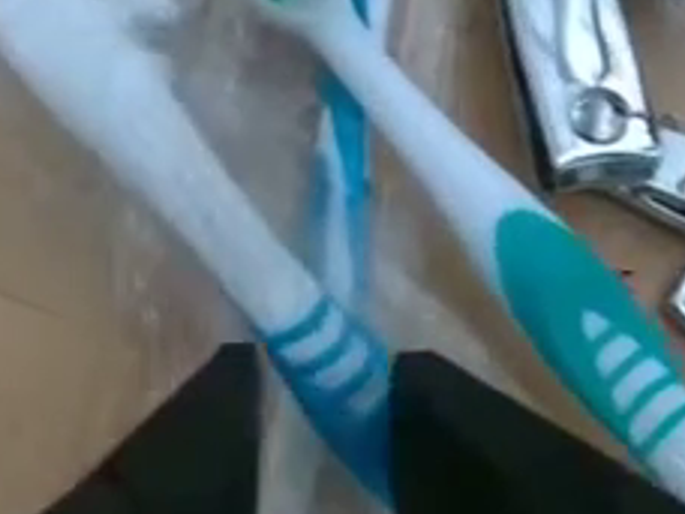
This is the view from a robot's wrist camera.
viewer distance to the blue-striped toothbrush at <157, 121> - 11.3 cm
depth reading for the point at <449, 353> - 12.4 cm
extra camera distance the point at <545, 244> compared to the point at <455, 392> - 2.8 cm
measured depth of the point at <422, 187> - 12.5 cm
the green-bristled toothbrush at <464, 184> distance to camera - 12.0 cm
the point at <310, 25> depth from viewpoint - 12.0 cm
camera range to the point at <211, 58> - 12.4 cm
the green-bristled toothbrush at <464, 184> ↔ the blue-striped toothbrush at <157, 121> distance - 3.8 cm
